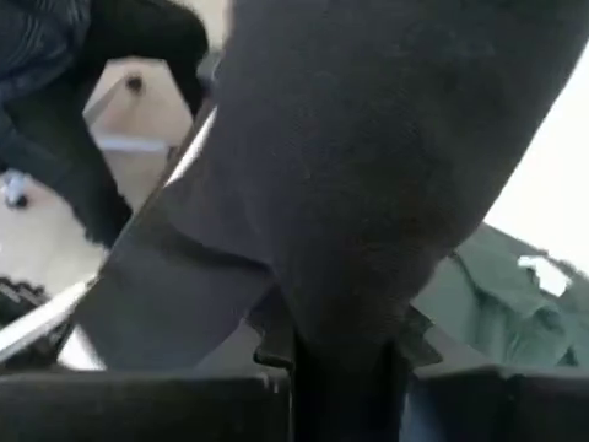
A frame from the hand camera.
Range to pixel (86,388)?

1.3 inches

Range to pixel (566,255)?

18.5 inches

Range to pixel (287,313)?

3.1 inches

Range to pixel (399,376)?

2.7 inches

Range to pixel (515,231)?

19.1 inches

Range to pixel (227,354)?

2.5 inches

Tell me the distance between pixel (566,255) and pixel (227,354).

20.6 inches

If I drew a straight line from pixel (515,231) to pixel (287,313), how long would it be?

19.2 inches

